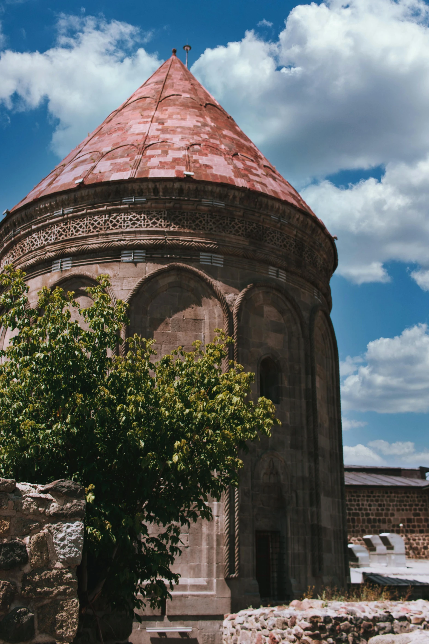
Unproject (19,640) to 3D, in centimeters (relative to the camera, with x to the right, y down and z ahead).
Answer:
(-161, 263, 516)

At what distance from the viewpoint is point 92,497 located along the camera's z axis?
272 inches

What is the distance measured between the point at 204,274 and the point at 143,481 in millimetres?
6355

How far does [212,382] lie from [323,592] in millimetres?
6472

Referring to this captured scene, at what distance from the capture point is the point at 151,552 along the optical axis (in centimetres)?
788

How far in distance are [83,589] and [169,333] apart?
6.44 m

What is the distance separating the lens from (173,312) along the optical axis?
13.3m

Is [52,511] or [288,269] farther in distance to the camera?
[288,269]

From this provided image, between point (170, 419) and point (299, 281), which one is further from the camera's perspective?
point (299, 281)

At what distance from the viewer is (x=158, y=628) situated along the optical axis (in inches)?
445

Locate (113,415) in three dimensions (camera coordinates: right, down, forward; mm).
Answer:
(-1299, 1209, 8055)

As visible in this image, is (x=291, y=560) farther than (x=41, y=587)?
Yes

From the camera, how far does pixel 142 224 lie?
13.7 meters

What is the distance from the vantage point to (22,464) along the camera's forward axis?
25.1 ft

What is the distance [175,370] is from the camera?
28.9 ft

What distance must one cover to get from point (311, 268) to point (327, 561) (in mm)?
6821

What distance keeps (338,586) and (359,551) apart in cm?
743

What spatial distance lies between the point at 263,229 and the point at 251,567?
7.30 m

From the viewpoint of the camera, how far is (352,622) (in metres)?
9.11

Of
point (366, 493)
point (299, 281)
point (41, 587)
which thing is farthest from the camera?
point (366, 493)

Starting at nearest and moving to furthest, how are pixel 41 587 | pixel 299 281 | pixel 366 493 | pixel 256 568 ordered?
pixel 41 587
pixel 256 568
pixel 299 281
pixel 366 493

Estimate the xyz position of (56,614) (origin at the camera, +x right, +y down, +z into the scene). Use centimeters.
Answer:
(-136, 251, 536)

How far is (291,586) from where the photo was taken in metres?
12.6
